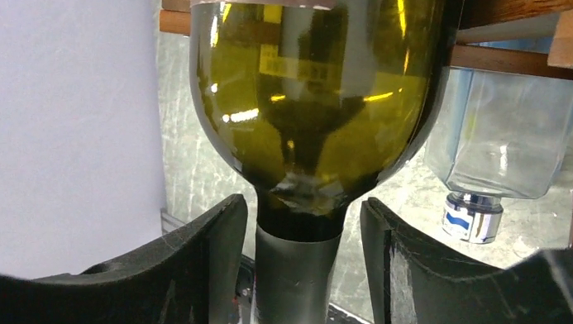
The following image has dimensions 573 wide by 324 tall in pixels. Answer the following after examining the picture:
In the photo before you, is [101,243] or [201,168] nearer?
[201,168]

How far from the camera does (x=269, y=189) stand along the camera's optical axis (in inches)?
3.97

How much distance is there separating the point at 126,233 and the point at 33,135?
10.40 inches

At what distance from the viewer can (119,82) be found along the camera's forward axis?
0.778m

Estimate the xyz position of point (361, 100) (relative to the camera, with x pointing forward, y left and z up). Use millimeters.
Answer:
(81, -17, 14)

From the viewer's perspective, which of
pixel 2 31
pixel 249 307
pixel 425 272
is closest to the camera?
pixel 425 272

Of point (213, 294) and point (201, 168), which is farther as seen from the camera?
point (201, 168)

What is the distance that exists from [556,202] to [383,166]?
0.223 m

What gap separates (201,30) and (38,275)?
2.676ft

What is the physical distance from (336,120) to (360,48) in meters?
0.017

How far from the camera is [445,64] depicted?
0.295ft

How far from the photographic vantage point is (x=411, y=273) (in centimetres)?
6.8

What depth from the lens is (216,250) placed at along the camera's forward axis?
105 mm

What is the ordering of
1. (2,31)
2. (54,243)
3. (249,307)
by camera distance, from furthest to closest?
(54,243) > (2,31) > (249,307)

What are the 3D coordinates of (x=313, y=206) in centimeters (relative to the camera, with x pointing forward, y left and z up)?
(10.1, -0.8, -1.2)

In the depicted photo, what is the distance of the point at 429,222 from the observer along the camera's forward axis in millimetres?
320

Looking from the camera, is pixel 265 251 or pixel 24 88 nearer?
pixel 265 251

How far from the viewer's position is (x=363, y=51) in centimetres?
7.7

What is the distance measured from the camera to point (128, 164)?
80.4cm

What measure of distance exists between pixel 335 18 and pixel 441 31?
0.092 feet

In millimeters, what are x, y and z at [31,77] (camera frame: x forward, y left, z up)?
(688, 463, 155)

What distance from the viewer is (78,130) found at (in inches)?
29.22

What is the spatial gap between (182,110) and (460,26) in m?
0.674
